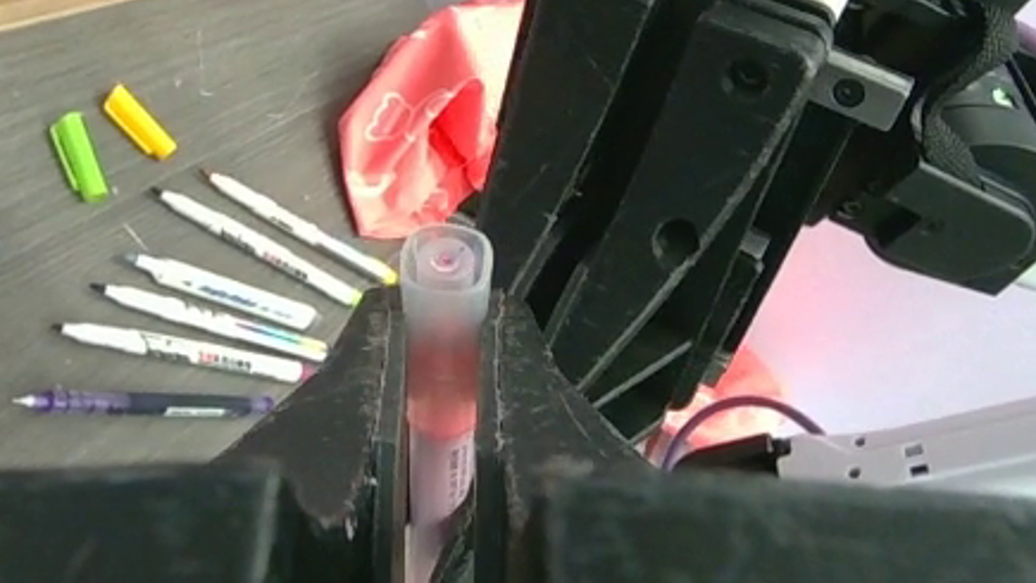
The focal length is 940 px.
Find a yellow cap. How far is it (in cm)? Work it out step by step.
Location: (122, 105)
Edges: (110, 94), (167, 155)
Span in the image = √((167 − 110)² + (155 − 94)²) = 83 px
Real span ≈ 4.0 cm
Depth = focal length × real span / span in the image = 940 × 4.0 / 83 = 45.3 cm
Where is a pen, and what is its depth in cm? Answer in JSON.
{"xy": [244, 196], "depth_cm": 49.2}
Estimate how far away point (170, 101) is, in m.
0.494
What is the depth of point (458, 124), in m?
0.583
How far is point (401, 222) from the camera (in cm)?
58.2
